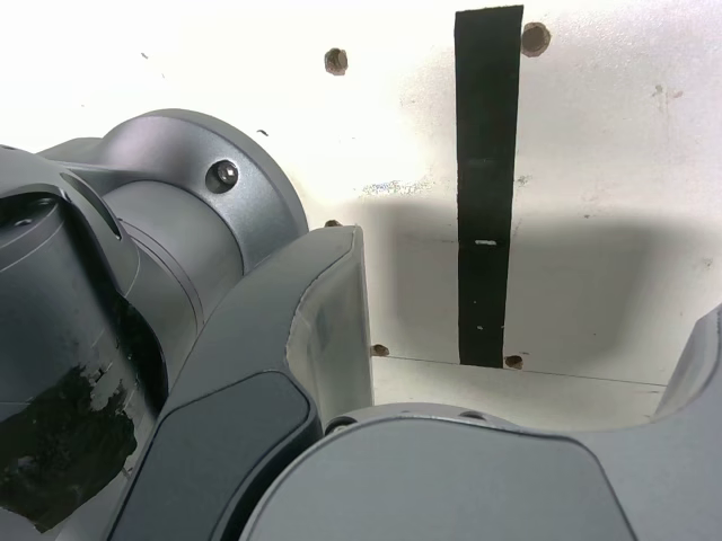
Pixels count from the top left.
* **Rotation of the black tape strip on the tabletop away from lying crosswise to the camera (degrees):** 82°
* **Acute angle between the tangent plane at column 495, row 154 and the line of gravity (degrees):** 90°
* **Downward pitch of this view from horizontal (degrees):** 53°
